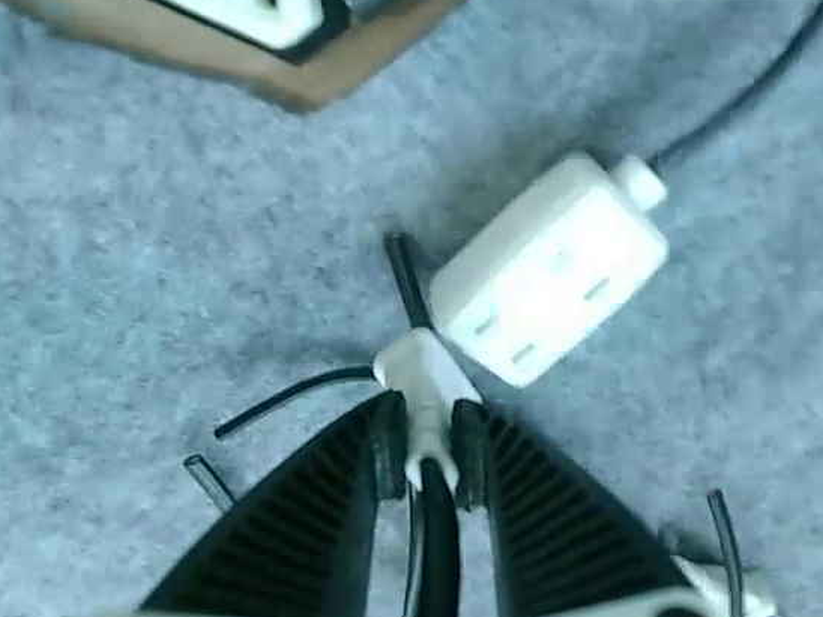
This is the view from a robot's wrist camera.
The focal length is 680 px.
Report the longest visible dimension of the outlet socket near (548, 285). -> About 5.9 centimetres
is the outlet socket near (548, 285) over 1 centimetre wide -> Yes
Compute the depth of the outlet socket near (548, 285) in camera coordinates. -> About 15.2 centimetres
